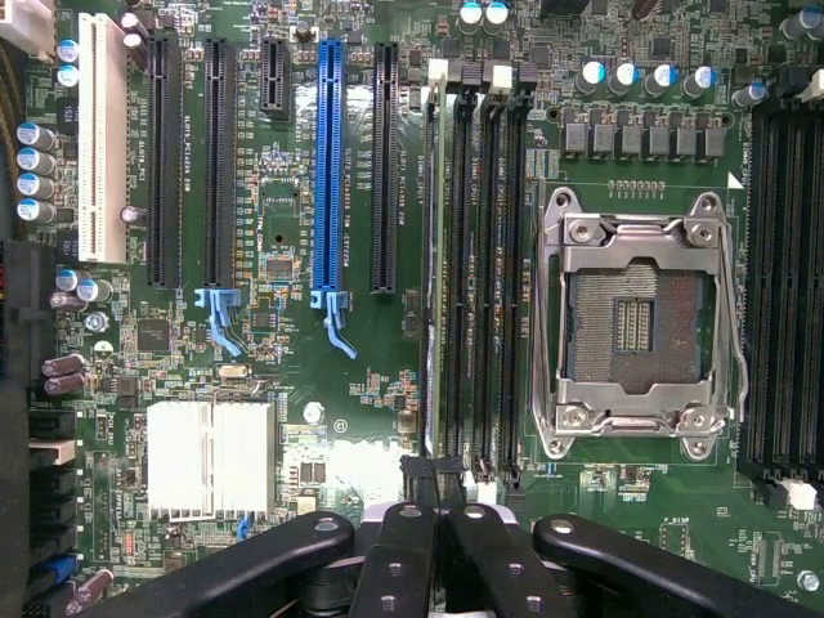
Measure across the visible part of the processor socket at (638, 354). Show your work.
Physical size ≈ 8.3 cm
Endpoints: (638, 435), (640, 215)
Apparent size = √((640 − 638)² + (435 − 215)²) = 220 px
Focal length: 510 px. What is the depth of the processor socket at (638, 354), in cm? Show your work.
Distance = focal length × physical size / apparent size = 510 × 8.3 / 220 = 19.2 cm
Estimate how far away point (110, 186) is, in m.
0.180
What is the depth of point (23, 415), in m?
0.167
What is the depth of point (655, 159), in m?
0.191
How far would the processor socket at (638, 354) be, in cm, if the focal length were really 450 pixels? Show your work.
Distance = focal length × physical size / apparent size = 450 × 8.3 / 220 = 17.0 cm
